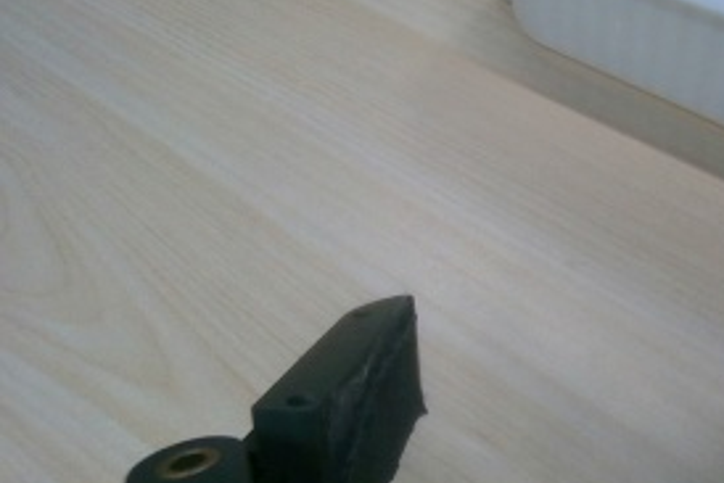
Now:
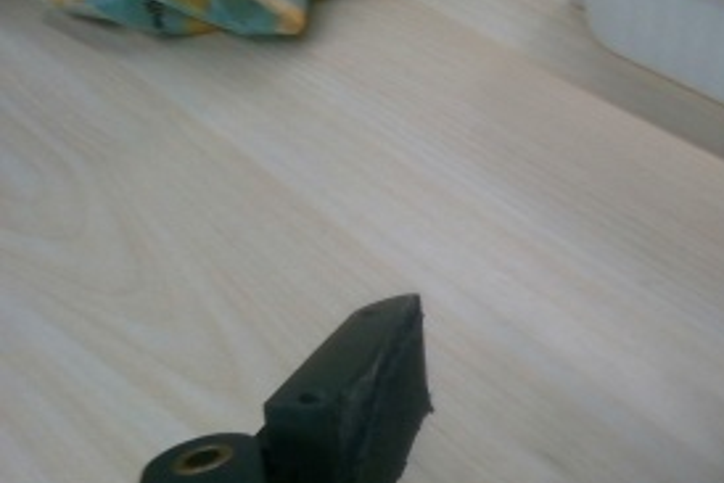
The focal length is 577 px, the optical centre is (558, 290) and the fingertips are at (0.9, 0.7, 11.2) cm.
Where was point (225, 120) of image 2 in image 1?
[154, 119]
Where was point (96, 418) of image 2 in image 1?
[24, 421]
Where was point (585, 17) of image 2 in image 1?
[512, 10]
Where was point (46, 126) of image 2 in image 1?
out of view
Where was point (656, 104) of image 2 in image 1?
[598, 100]
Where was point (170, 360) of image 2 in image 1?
[101, 360]
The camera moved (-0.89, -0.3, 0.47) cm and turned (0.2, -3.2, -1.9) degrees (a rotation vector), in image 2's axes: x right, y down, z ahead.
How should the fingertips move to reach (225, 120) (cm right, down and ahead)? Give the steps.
In image 1: (154, 119)
Lens distortion: small, but the shift is too small to rely on once the turn is undone
Depth by eye ~ 18.1 cm
Right of the camera ~ -10.6 cm
Down from the camera ~ -5.4 cm
Offset = (right, down, depth) - fingertips = (-10.6, -5.4, 18.1) - (0.9, 0.7, 11.2) = (-11.5, -6.1, 6.9) cm
Between the fingers? no
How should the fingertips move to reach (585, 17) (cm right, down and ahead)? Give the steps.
In image 1: (512, 10)
Lens distortion: small
Without the rotation = (512, 10) rotated by (-0.2, 3.2, 1.9) degrees = (554, 12)
Shift in x = 554 - 585 = -31 px
Pixels from centre = 554 - 558 = -4 px
Depth = (focal length * move right - pixels from centre * move ahead) / shift = (577 * (-0.89) - (-4) * 0.47) / (-31) = (-513.53 - (-1.88)) / (-31) = -511.65 / (-31) = 16.5 cm
Right of the camera = (x - centre x) * depth / focal length = (585 - 558) * 16.5 / 577 = 0.8 cm
Down from the camera = (y - centre y) * depth / focal length = (17 - 290) * 16.5 / 577 = -7.8 cm
Offset = (right, down, depth) - fingertips = (0.8, -7.8, 16.5) - (0.9, 0.7, 11.2) = (-0.1, -8.5, 5.3) cm
Between the fingers? no
